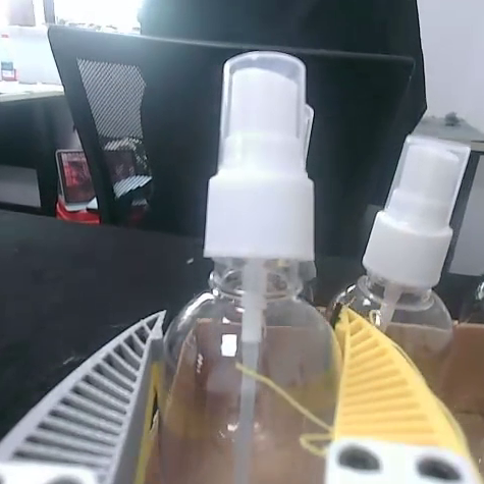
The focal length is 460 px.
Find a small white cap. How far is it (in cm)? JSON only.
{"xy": [411, 234], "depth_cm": 13.3}
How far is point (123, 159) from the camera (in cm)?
72.3
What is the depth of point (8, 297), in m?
0.330
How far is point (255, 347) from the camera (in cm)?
10.3
